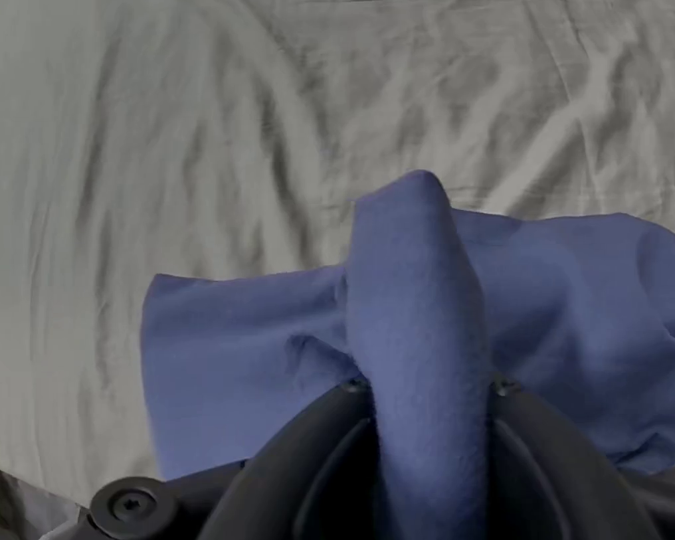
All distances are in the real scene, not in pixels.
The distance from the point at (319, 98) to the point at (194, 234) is 11.7 centimetres.
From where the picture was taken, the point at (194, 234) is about 22.7 centimetres away.
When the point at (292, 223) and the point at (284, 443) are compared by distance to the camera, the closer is the point at (284, 443).
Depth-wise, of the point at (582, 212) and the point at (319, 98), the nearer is the point at (582, 212).
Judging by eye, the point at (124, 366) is 22.4 centimetres from the camera.
